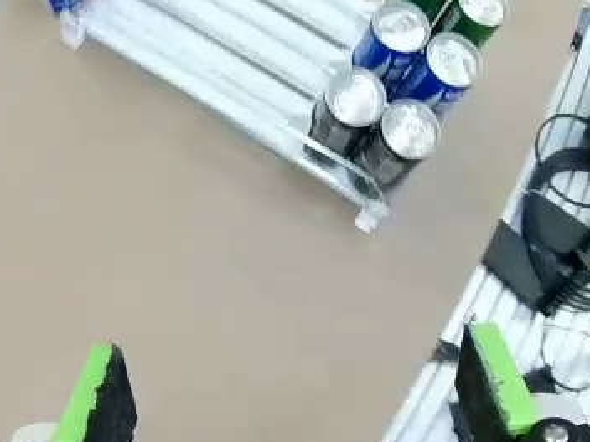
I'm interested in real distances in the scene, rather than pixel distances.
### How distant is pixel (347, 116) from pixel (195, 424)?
approx 30.3 centimeters

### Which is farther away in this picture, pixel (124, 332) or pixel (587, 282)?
Pixel (587, 282), it's more distant.

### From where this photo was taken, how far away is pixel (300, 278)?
Somewhere near 57.6 centimeters.

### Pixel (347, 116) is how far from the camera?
The depth is 48.7 centimeters.

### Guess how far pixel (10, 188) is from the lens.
Around 54.6 centimeters.

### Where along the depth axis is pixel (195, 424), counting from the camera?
Approximately 52.7 centimeters.

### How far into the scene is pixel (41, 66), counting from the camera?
It's about 58.0 centimeters away.

